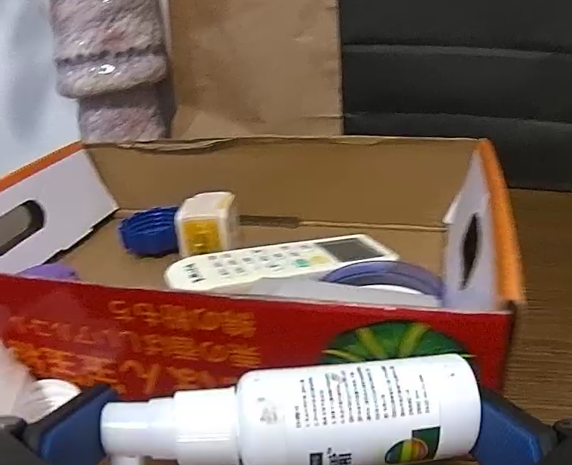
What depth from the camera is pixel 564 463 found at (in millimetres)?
72

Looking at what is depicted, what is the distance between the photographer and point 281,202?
417 mm

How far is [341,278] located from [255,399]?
194 millimetres

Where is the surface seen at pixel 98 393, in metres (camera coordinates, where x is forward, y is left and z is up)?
(0.120, 0.044, -0.037)

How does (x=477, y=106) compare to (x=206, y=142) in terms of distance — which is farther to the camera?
(x=477, y=106)

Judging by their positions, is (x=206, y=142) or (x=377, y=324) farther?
(x=206, y=142)

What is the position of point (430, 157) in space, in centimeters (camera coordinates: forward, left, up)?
(37.0, -9.9, 5.2)

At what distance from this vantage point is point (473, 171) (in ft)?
1.12

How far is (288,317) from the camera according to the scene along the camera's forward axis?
0.18 m

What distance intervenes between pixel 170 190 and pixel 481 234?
264 mm

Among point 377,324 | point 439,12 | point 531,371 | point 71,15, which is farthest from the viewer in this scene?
point 71,15

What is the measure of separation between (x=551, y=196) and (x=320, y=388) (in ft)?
1.33

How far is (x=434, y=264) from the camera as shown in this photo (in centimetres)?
34.2

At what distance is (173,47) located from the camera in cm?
60.4

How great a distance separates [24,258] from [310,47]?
33.5cm

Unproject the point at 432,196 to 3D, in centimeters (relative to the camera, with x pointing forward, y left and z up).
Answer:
(38.0, -10.3, 2.6)

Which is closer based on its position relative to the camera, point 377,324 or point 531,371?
point 377,324

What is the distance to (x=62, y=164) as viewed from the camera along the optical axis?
417 millimetres

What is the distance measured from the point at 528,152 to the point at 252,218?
0.821ft

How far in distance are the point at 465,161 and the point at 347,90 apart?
0.545 ft

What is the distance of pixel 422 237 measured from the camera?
38.0 cm

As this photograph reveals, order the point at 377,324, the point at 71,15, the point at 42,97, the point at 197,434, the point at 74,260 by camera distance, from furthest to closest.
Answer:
the point at 42,97 → the point at 71,15 → the point at 74,260 → the point at 377,324 → the point at 197,434

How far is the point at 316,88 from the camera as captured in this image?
53.7 cm
